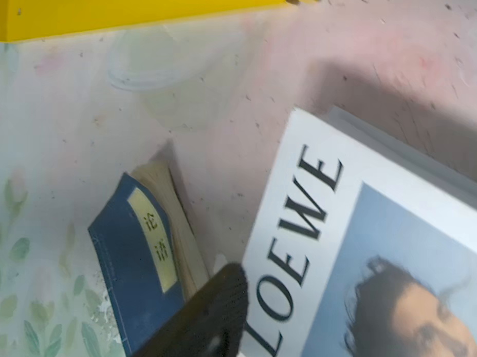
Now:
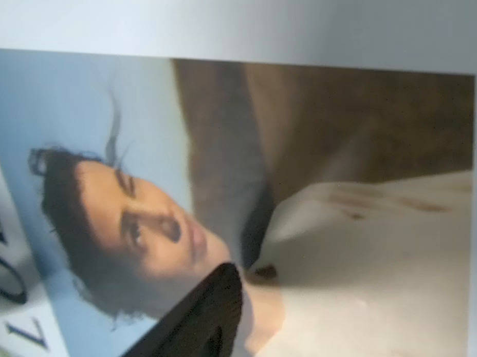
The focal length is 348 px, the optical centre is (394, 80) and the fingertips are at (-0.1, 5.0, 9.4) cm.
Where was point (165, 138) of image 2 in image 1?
out of view
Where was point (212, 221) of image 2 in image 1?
out of view
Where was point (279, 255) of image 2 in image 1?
out of view
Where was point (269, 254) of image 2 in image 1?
out of view
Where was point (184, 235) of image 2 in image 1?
out of view
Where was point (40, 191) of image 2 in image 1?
[363, 277]
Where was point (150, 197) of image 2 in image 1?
[456, 329]
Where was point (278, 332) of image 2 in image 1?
out of view
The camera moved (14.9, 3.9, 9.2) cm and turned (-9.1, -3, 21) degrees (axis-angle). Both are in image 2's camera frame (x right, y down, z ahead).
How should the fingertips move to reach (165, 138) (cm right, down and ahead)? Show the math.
Same point in image 1: out of view, so can't triangulate
Depth ≈ 9.0 cm
Right of the camera = (x - centre x) · depth / focal length = (165 - 394) · 9.0 / 348 = -5.9 cm
Down from the camera = (y - centre y) · depth / focal length = (138 - 80) · 9.0 / 348 = 1.5 cm
From the fingertips = (right, down, depth) - fingertips = (-5.9, 1.5, 9.0) - (-0.1, 5.0, 9.4) = (-5.8, -3.5, -0.4) cm
Between the fingers? no
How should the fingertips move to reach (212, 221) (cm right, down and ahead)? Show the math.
Same point in image 1: out of view, so can't triangulate
Depth ≈ 9.3 cm
Right of the camera ≈ -4.9 cm
Down from the camera ≈ 3.6 cm
From the fingertips = (right, down, depth) - fingertips = (-4.9, 3.6, 9.3) - (-0.1, 5.0, 9.4) = (-4.8, -1.4, -0.1) cm
Between the fingers? maybe
